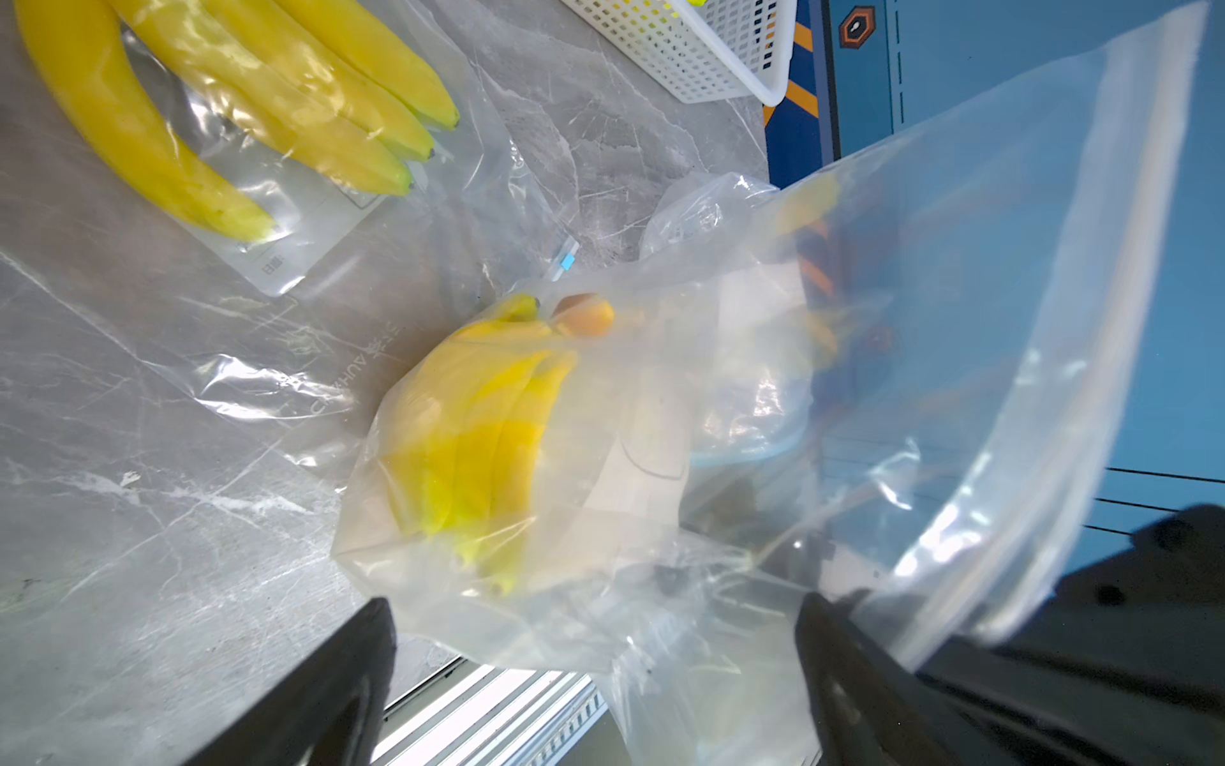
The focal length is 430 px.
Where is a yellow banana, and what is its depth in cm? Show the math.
Position in the image: (291, 41)
Endpoints: (305, 92), (335, 55)
Apparent size = √((335 − 305)² + (92 − 55)²) = 48 px
Physical size ≈ 2.8 cm
Distance = focal length × physical size ÷ apparent size = 430 × 2.8 ÷ 48 = 25.1 cm
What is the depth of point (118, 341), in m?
0.219
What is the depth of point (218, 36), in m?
0.220
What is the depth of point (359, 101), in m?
0.257
